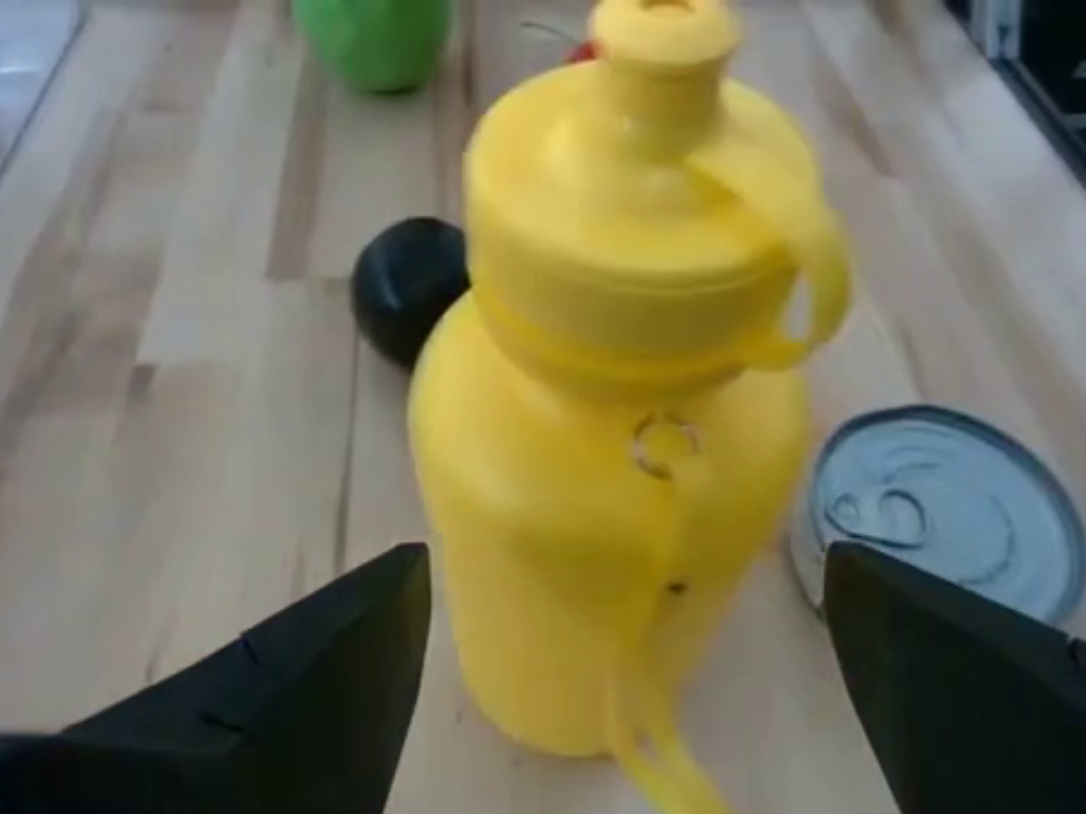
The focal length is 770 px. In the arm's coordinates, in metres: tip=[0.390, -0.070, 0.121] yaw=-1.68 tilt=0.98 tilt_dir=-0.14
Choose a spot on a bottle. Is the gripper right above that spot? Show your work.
Bottle: pixel (606, 453)
Spot straight below the gripper: (578, 784)
Error right in the image ≈ -0.004 m
Error up in the image ≈ 0.017 m
Image right, in the arm's axes = (cos(yaw), sin(yaw)) = (cos(-1.68), sin(-1.68)) = (-0.109, -0.994)
Image up, in the arm's axes = (-sin(yaw), cos(yaw)) = (0.994, -0.109)
Move = error right · image right + error up · image up = -0.004 · (-0.109, -0.994) + 0.017 · (0.994, -0.109) = (0.017, 0.002) m
Goal = tip + move = (0.390, -0.070) + (0.017, 0.002) = (0.407, -0.068) m
Length of the move = √(0.017² + 0.002²) = 0.017 m
Lined up (within 0.02 m)? 0.017 < 0.02, so yes
